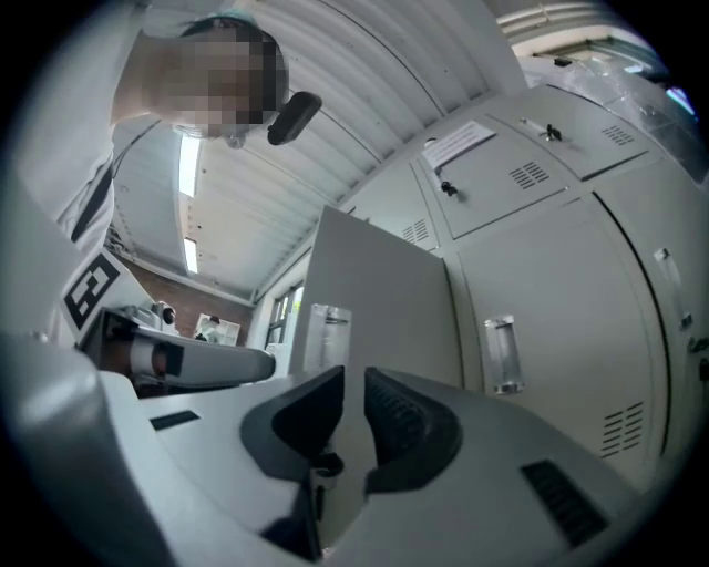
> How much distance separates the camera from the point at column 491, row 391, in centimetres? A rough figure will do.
17
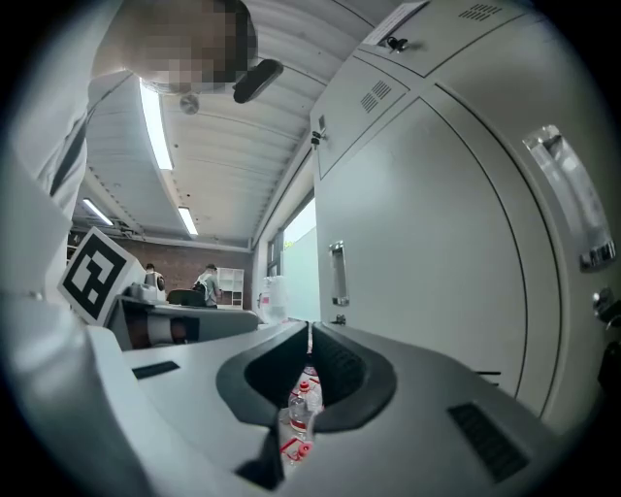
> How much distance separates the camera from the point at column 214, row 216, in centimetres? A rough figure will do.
297
